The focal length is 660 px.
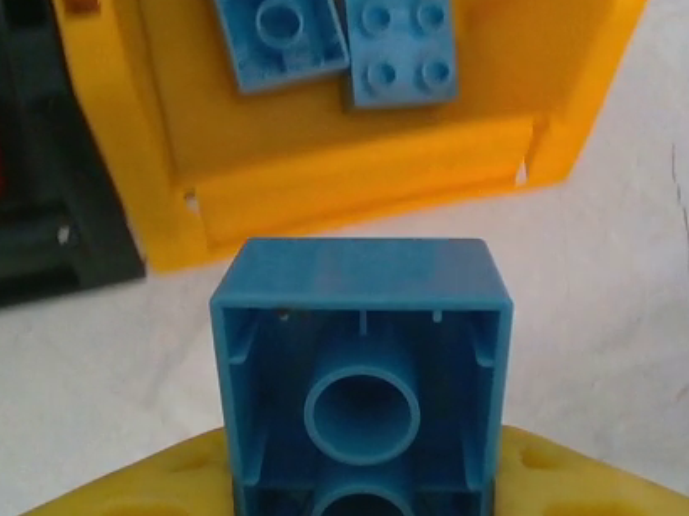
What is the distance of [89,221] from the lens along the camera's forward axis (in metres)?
0.147

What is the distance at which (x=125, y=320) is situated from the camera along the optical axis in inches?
7.87

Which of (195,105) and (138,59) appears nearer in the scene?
(138,59)

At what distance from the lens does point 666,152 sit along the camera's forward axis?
0.229 metres

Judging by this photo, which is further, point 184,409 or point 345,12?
point 184,409

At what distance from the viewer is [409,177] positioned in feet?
0.565

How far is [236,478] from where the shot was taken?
7.6 centimetres

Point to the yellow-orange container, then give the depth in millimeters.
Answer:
[352, 175], 166 millimeters

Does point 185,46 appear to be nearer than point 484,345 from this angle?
No

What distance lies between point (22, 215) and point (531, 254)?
15.5 centimetres

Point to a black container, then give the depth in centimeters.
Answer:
[32,234], 15.0 centimeters

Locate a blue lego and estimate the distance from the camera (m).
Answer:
[365, 402], 0.083 m

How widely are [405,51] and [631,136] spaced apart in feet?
0.308

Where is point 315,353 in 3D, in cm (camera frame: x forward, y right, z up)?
(8.1, -0.4, -1.2)

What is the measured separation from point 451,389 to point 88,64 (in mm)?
86

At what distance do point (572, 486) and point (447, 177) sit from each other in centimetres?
11.4

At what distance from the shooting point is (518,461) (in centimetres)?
8.0

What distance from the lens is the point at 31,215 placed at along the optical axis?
5.90 inches

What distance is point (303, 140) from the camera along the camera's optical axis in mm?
200

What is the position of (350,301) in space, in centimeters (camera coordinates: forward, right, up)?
(7.0, 0.1, -0.5)
